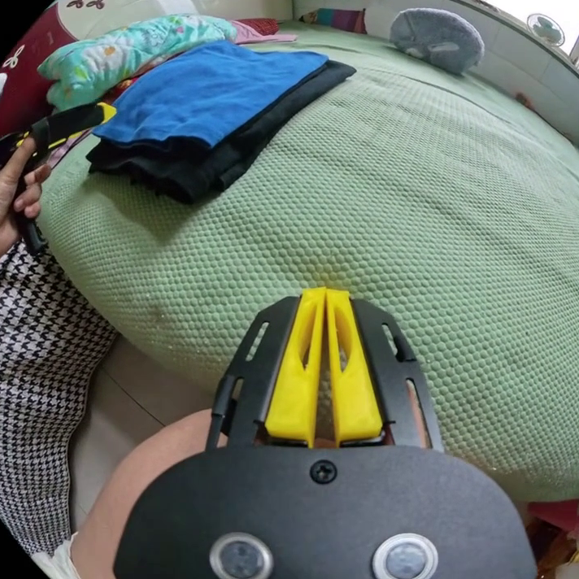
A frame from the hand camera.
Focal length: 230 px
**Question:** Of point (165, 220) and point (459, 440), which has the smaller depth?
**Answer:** point (459, 440)

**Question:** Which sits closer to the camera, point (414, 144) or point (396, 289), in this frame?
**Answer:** point (396, 289)

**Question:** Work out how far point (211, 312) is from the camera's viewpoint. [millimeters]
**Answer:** 160

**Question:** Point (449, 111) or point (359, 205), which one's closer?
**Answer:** point (359, 205)

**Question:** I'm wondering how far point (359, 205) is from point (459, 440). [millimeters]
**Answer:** 203

